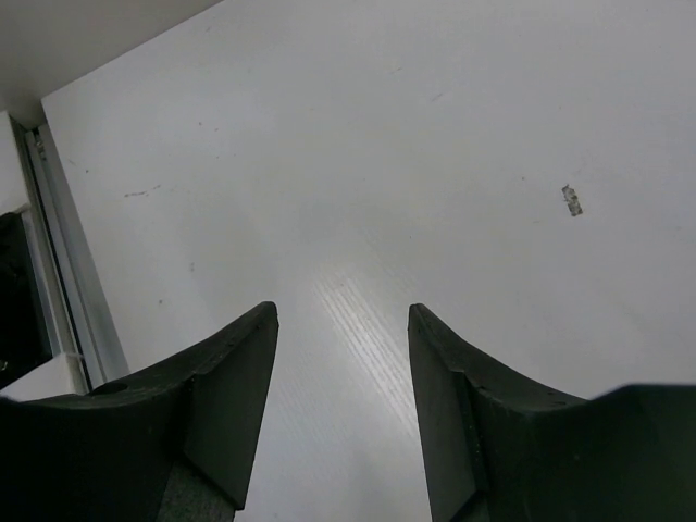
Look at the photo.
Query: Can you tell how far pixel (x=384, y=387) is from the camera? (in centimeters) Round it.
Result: 31 cm or so.
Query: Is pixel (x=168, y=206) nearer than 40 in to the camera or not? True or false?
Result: true
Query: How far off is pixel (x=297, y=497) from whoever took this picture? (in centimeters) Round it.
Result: It's 28 cm away.
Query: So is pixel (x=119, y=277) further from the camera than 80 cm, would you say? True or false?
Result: false
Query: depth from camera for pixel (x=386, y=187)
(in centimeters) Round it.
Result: Depth: 40 cm.
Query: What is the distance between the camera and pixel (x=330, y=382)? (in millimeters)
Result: The depth is 317 mm.
